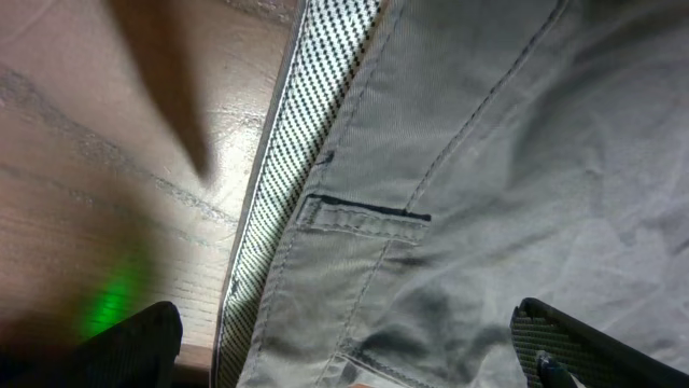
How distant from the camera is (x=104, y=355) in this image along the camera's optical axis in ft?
0.22

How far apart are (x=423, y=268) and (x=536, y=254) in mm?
54

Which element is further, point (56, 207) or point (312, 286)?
point (312, 286)

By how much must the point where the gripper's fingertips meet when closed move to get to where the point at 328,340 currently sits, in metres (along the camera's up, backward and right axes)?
(-0.039, -0.080, -0.008)

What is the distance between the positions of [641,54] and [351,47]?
0.287 feet

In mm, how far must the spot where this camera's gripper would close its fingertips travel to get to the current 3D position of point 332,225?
38

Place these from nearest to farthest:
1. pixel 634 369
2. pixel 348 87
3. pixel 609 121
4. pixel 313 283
pixel 634 369 → pixel 348 87 → pixel 609 121 → pixel 313 283

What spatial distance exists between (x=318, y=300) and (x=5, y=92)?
12.3 centimetres

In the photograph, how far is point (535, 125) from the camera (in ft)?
0.38

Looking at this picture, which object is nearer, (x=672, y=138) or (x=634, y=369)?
(x=634, y=369)

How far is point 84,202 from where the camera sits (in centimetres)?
11.0

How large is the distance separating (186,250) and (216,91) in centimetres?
6.7

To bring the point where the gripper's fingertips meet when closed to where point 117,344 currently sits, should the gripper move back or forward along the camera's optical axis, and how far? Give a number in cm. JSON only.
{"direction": "back", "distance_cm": 2.3}

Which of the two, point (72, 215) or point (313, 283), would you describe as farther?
point (313, 283)

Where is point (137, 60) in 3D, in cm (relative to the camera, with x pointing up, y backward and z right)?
(3.3, -8.5, -5.1)

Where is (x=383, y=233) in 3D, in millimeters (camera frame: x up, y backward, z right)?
(-15, -133, 14)

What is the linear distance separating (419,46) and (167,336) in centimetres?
10.1

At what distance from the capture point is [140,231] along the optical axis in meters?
0.12

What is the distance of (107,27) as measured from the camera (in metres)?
0.08

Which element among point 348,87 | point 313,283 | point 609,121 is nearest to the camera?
point 348,87

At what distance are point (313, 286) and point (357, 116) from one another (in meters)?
0.08

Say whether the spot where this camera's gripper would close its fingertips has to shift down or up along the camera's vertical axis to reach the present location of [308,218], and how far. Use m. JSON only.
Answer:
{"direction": "up", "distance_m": 0.026}

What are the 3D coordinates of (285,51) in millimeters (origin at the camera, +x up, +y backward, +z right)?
(36, -88, -15)

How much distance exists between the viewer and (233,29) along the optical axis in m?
0.08

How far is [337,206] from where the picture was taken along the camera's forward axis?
12.0cm

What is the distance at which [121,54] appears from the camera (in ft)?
0.27

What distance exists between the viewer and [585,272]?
17.3 centimetres
